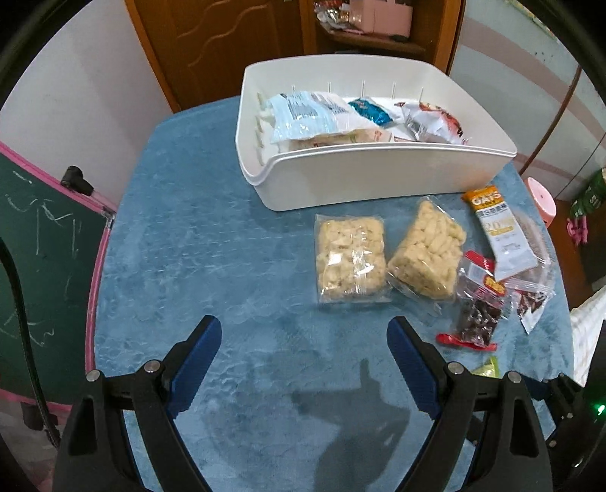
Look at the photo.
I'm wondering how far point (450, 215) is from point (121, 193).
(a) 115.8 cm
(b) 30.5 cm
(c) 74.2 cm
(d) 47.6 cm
(a)
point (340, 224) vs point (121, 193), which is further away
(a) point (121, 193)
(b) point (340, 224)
(a)
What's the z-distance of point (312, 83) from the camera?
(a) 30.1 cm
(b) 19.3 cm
(a)
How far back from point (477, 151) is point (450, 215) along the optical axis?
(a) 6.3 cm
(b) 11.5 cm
(a)
